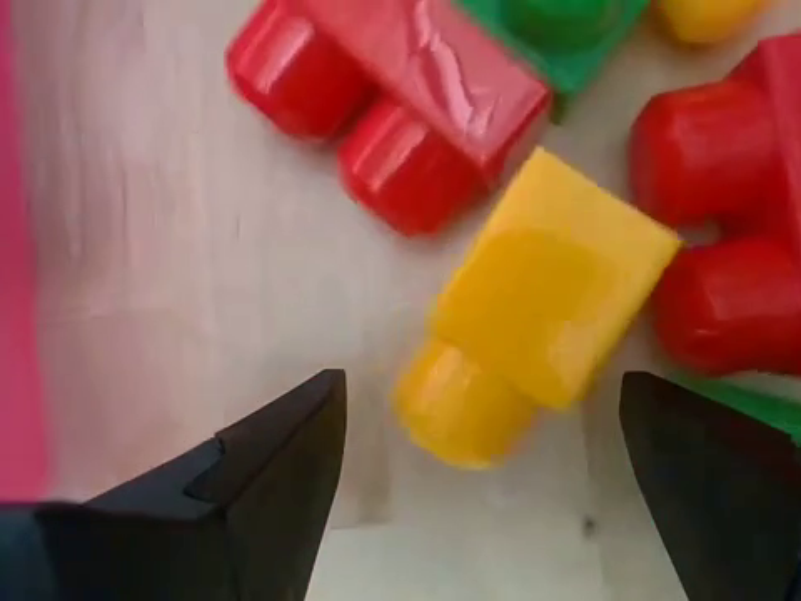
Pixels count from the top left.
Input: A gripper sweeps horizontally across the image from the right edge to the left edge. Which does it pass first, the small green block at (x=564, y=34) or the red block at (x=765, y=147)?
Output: the red block
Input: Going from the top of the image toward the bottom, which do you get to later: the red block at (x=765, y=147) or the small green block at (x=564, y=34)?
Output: the red block
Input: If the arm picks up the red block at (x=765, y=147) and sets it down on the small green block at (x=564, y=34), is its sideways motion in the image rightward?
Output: no
